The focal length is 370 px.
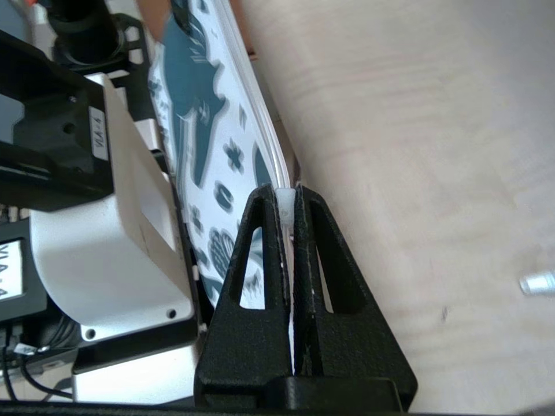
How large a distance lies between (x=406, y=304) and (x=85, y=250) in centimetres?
22.9

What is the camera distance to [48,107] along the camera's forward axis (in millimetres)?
246

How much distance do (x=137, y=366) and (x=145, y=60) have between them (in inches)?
18.54

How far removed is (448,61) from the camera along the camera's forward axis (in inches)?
14.29

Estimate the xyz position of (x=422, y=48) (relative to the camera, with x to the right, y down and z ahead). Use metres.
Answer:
(0.140, -0.155, 0.372)

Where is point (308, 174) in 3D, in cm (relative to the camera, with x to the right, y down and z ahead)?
(2.5, -2.9, 32.3)

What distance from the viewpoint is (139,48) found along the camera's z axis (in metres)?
0.620

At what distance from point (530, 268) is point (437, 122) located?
13.8 cm

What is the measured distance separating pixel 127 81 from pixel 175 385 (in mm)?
463

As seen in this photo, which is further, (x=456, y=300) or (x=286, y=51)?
(x=286, y=51)

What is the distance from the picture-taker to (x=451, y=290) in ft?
0.896

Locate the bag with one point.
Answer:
[204,115]

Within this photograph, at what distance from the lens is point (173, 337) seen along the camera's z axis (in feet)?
1.451

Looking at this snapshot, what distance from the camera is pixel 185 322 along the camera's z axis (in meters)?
0.455

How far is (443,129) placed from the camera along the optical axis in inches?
13.07

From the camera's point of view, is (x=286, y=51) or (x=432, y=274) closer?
(x=432, y=274)

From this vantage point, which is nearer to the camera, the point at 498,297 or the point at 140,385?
the point at 498,297

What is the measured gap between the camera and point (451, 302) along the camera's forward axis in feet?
0.884
